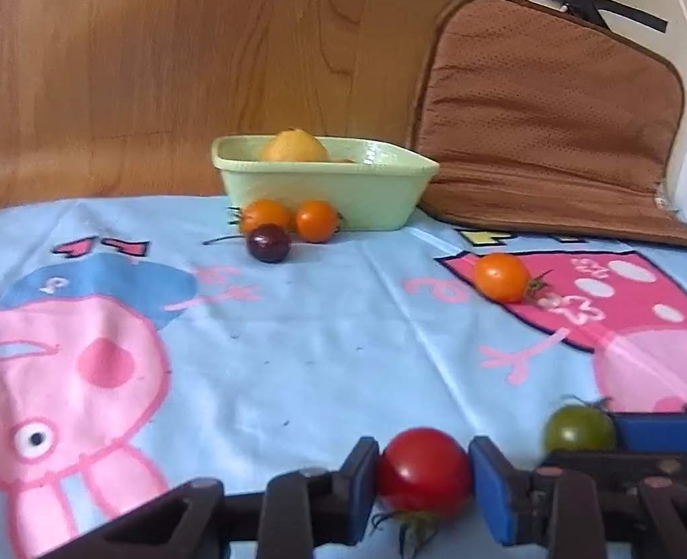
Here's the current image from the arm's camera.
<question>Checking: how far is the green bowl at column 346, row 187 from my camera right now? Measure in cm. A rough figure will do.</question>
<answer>35 centimetres.</answer>
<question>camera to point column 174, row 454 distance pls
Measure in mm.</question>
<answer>162 millimetres.</answer>
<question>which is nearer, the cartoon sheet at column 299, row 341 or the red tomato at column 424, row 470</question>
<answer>The red tomato.</answer>
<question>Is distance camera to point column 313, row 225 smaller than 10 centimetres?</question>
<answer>No.</answer>
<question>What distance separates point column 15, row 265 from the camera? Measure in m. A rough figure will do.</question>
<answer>0.29 metres.</answer>
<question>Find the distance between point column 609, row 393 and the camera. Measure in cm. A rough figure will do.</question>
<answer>20 centimetres.</answer>
